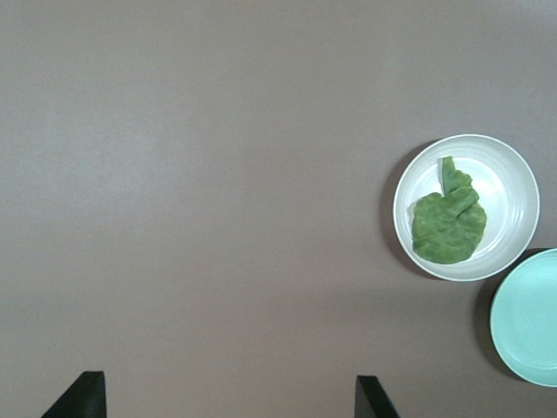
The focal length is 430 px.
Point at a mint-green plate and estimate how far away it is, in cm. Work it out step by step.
Pixel: (547, 309)
Endpoints: (547, 250), (547, 385)
Size in the image = 385 - 250 = 135 px
Physical size ~ 19.3 cm
Distance = focal length * physical size / size in the image = 430 * 19.3 / 135 = 61.5 cm
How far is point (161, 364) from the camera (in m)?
0.612
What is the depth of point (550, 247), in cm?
59.8
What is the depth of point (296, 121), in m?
0.581
